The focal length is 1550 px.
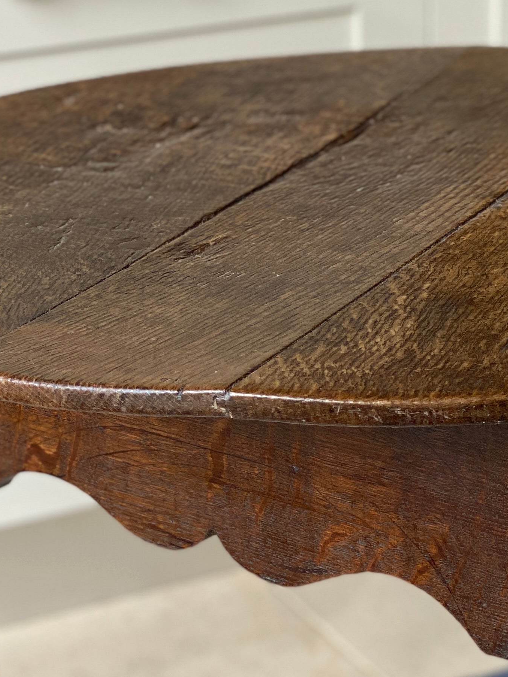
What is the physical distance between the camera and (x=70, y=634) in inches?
66.2

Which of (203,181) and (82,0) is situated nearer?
(203,181)

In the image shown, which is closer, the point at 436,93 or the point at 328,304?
the point at 328,304

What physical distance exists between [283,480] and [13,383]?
14 cm

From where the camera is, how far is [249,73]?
1088mm

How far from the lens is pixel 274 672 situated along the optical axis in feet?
5.16

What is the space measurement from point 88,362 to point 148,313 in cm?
6

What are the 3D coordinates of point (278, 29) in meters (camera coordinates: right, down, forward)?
(0.03, -0.32, 1.63)

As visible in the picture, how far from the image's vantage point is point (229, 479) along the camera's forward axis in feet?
2.38

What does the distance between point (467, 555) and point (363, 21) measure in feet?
3.48

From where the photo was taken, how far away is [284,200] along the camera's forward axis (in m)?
0.83

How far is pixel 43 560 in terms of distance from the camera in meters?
1.71

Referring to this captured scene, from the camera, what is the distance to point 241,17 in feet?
5.26

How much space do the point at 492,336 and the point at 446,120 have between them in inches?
13.7

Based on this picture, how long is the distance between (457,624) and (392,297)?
3.35 feet

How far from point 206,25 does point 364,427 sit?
1.02 m

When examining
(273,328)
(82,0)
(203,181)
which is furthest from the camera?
(82,0)

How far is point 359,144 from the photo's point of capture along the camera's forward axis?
0.92m

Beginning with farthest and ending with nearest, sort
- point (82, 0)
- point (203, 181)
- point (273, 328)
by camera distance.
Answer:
point (82, 0) > point (203, 181) > point (273, 328)

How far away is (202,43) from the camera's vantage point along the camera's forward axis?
5.25 ft

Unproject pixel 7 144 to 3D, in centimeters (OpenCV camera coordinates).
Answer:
(-15, -12, 96)

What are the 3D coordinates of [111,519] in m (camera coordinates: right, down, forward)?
(-0.16, 0.20, 1.74)

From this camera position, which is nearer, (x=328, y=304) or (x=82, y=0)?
(x=328, y=304)
